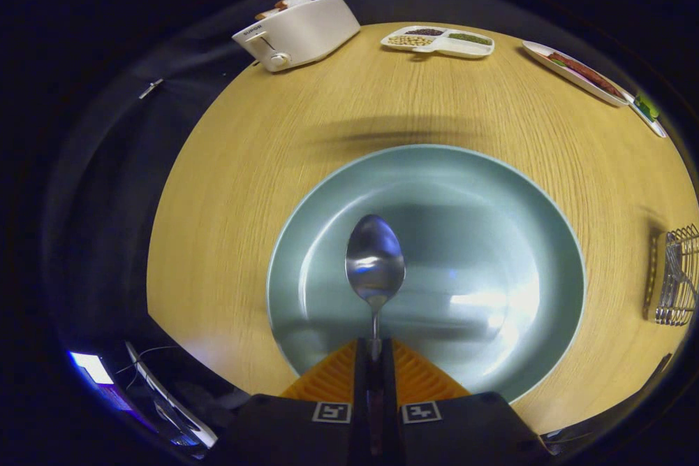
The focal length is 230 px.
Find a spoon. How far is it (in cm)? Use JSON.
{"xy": [375, 263], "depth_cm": 13.4}
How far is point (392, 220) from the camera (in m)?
0.147
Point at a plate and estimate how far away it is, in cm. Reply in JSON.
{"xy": [518, 223], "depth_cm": 12.5}
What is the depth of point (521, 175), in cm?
10.9
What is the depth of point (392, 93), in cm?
17.0
